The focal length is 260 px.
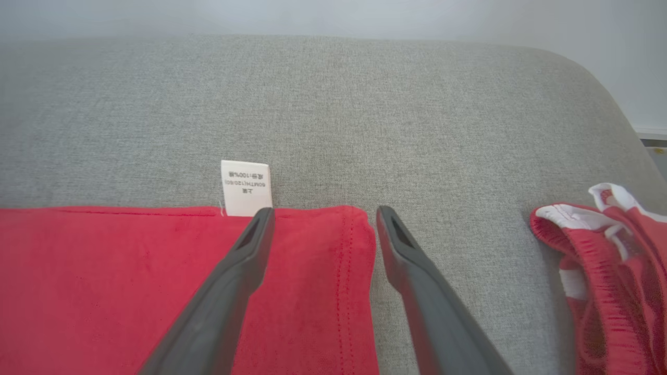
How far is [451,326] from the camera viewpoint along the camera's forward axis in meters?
0.061

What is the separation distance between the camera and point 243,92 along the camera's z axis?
0.666ft

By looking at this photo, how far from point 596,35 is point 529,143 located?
38.7 cm

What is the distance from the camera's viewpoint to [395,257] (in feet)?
0.276

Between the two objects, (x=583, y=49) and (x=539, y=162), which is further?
(x=583, y=49)

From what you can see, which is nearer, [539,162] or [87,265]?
[87,265]

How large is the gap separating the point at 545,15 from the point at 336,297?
500mm

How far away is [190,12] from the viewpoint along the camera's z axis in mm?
349

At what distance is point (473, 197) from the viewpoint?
17.4 centimetres

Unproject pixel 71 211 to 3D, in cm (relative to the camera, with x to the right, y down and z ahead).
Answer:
(-16.6, 0.2, 15.6)

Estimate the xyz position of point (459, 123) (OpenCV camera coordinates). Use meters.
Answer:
(0.100, -0.067, 0.202)

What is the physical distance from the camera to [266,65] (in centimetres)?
22.0

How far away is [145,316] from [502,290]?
0.201 m

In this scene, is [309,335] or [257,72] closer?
[309,335]

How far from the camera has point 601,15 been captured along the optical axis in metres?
0.351

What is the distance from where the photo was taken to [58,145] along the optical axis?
173mm

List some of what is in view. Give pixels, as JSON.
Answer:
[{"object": "care label", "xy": [245, 188]}]

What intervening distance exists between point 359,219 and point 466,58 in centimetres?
20.9
